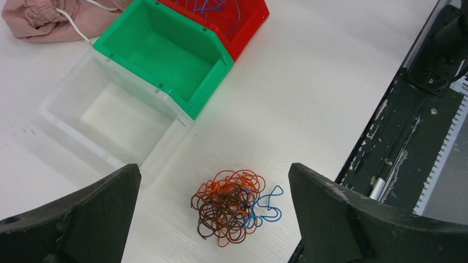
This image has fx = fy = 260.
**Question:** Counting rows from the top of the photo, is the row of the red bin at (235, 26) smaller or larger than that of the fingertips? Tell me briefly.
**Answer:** The row number is smaller for the red bin at (235, 26).

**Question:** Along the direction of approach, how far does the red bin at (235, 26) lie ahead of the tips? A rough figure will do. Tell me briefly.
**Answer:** 36 cm ahead.

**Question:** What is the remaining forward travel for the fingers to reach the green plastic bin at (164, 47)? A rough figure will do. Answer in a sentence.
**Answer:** I'd say 34 cm.

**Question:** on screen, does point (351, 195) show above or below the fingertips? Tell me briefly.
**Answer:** In the picture, point (351, 195) is below the fingertips.

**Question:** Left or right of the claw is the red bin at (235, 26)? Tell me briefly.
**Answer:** Should be right.

